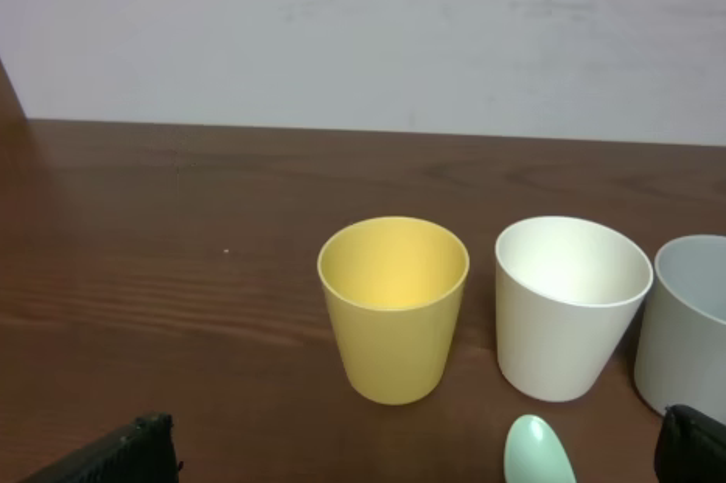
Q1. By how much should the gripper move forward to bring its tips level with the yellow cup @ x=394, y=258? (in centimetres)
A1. ~19.2 cm.

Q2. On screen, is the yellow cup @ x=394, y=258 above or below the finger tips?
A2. Above.

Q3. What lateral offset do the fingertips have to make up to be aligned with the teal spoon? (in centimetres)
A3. 6.4 cm to the right.

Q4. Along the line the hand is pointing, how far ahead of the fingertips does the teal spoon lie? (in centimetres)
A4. ~9.9 cm.

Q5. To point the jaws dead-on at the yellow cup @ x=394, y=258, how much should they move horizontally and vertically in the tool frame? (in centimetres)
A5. 0.7 cm to the left / 5.7 cm down.

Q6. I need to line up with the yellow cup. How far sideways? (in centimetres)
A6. 0.7 cm to the left.

